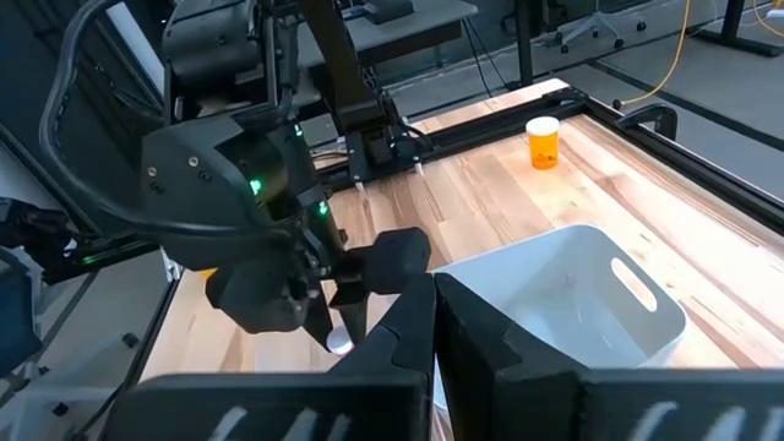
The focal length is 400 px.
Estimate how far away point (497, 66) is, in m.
3.365
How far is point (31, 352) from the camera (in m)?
1.098
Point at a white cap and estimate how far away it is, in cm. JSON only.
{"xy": [543, 126], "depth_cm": 57.6}
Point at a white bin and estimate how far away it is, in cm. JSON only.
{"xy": [545, 277], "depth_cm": 40.0}
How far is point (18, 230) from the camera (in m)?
0.628
